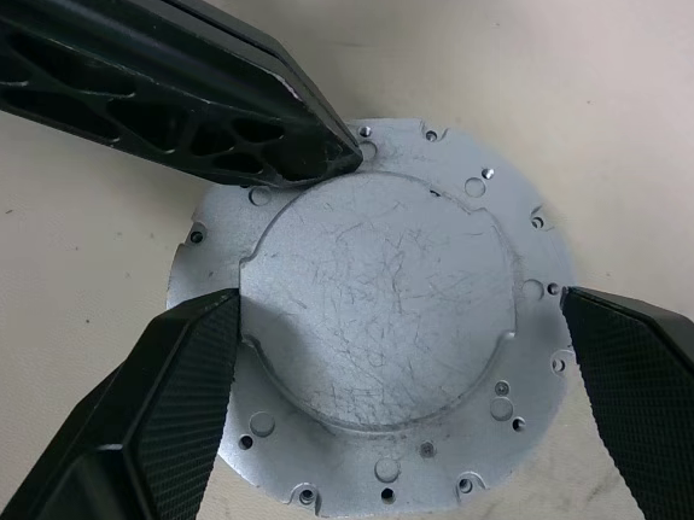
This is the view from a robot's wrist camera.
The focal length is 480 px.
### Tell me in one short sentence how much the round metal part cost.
The photo can't show what the round metal part cost.

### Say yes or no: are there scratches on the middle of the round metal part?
Yes, it's scratched.

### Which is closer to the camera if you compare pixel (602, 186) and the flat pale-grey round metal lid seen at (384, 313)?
flat pale-grey round metal lid seen at (384, 313)

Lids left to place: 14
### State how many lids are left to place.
14 lids

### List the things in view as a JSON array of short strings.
["round grey metal part", "black gripper fingers", "pale beige surface"]

